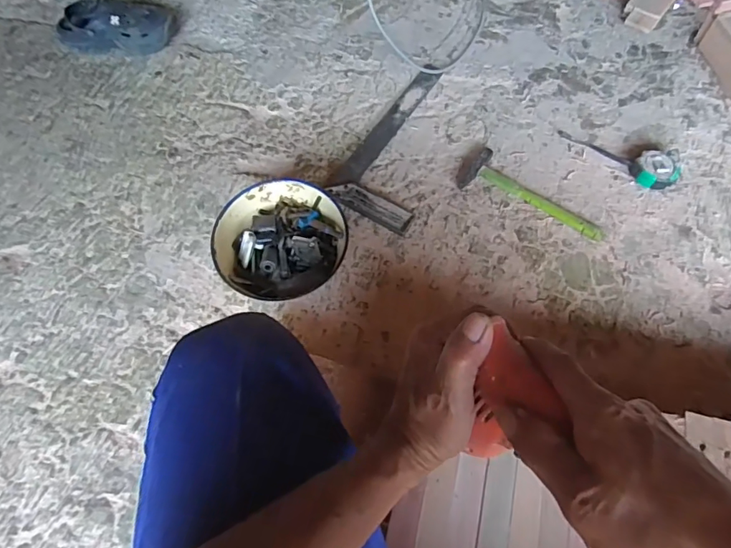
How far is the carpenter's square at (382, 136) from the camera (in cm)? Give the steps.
Edges: (423, 72), (391, 232)
Physical size ≈ 29.0 cm
Apparent size = √((423 − 391)² + (232 − 72)²) = 163 px
Focal length ≈ 490 px
Distance from the camera = focal length × physical size / apparent size = 490 × 29.0 / 163 = 87.2 cm
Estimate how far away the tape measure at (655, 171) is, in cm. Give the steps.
Edges: (629, 169), (681, 169)
Physical size ≈ 8.7 cm
Apparent size = 681 − 629 = 52 px
Distance from the camera = focal length × physical size / apparent size = 490 × 8.7 / 52 = 82.0 cm
